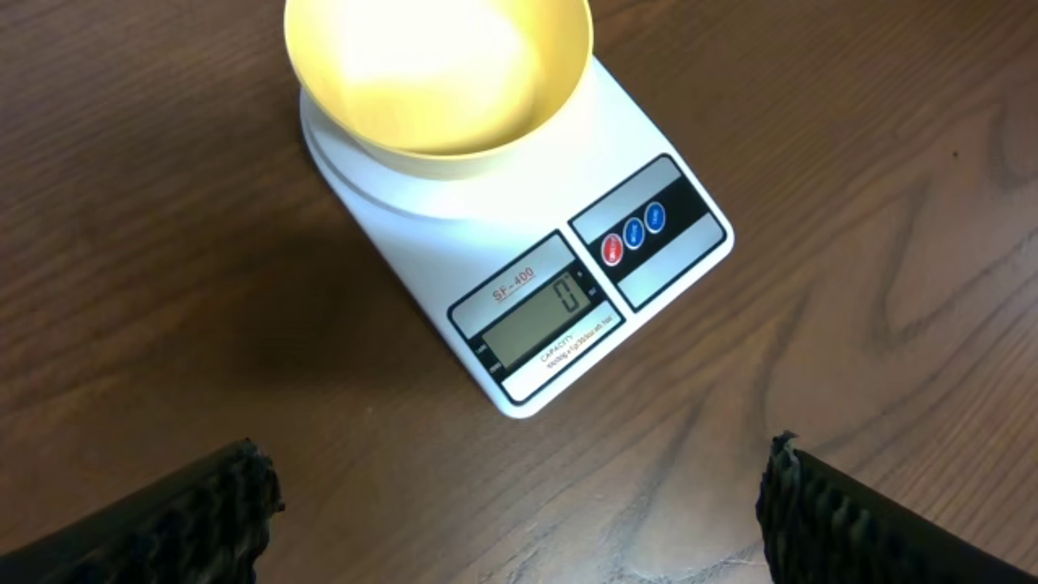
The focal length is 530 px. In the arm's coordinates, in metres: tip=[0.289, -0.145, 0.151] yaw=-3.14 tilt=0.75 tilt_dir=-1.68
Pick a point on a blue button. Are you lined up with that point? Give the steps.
Blue button: at (654, 211)
Going straight down, the gripper lands at: (487, 460)
Error right in the image ≈ 0.079 m
Error up in the image ≈ 0.120 m
Image right, in the arm's axes = (cos(yaw), sin(yaw)) = (cos(-3.14), sin(-3.14)) = (-1.000, -0.002)
Image up, in the arm's axes = (-sin(yaw), cos(yaw)) = (0.002, -1.000)
Move = error right × image right + error up × image up = 0.079 × (-1.000, -0.002) + 0.120 × (0.002, -1.000) = (-0.079, -0.120) m
Goal = tip + move = (0.289, -0.145) + (-0.079, -0.120) = (0.210, -0.265) m
Length of the move = √((-0.079)² + (-0.120)²) = 0.144 m
Lined up (within 0.02 m)? 0.144 ≥ 0.02, so no
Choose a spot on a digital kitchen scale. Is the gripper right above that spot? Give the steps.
Digital kitchen scale: at (542, 252)
Going straight down, the gripper lands at: (487, 460)
Error right in the image ≈ 0.022 m
Error up in the image ≈ 0.095 m
Image right, in the arm's axes = (cos(yaw), sin(yaw)) = (cos(-3.14), sin(-3.14)) = (-1.000, -0.002)
Image up, in the arm's axes = (-sin(yaw), cos(yaw)) = (0.002, -1.000)
Move = error right × image right + error up × image up = 0.022 × (-1.000, -0.002) + 0.095 × (0.002, -1.000) = (-0.022, -0.095) m
Goal = tip + move = (0.289, -0.145) + (-0.022, -0.095) = (0.267, -0.240) m
Length of the move = √((-0.022)² + (-0.095)²) = 0.098 m
Lined up (within 0.02 m)? 0.098 ≥ 0.02, so no
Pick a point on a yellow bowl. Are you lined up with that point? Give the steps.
Yellow bowl: at (441, 75)
Going straight down, the gripper lands at: (487, 460)
Error right in the image ≈ -0.027 m
Error up in the image ≈ 0.164 m
Image right, in the arm's axes = (cos(yaw), sin(yaw)) = (cos(-3.14), sin(-3.14)) = (-1.000, -0.002)
Image up, in the arm's axes = (-sin(yaw), cos(yaw)) = (0.002, -1.000)
Move = error right × image right + error up × image up = -0.027 × (-1.000, -0.002) + 0.164 × (0.002, -1.000) = (0.027, -0.164) m
Goal = tip + move = (0.289, -0.145) + (0.027, -0.164) = (0.316, -0.309) m
Length of the move = √(0.027² + (-0.164)²) = 0.166 m
Lined up (within 0.02 m)? 0.166 ≥ 0.02, so no
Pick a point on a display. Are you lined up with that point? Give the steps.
Display: at (553, 307)
Going straight down, the gripper lands at: (487, 460)
Error right in the image ≈ 0.028 m
Error up in the image ≈ 0.069 m
Image right, in the arm's axes = (cos(yaw), sin(yaw)) = (cos(-3.14), sin(-3.14)) = (-1.000, -0.002)
Image up, in the arm's axes = (-sin(yaw), cos(yaw)) = (0.002, -1.000)
Move = error right × image right + error up × image up = 0.028 × (-1.000, -0.002) + 0.069 × (0.002, -1.000) = (-0.028, -0.069) m
Goal = tip + move = (0.289, -0.145) + (-0.028, -0.069) = (0.261, -0.214) m
Length of the move = √((-0.028)² + (-0.069)²) = 0.074 m
Lined up (within 0.02 m)? 0.074 ≥ 0.02, so no
